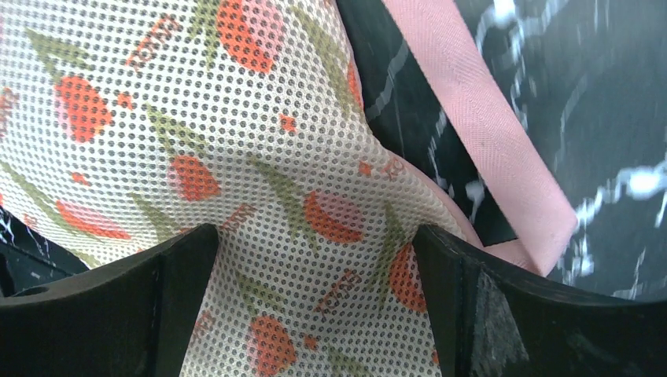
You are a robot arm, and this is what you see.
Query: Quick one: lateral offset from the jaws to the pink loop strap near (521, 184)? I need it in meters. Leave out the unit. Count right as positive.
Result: 0.081
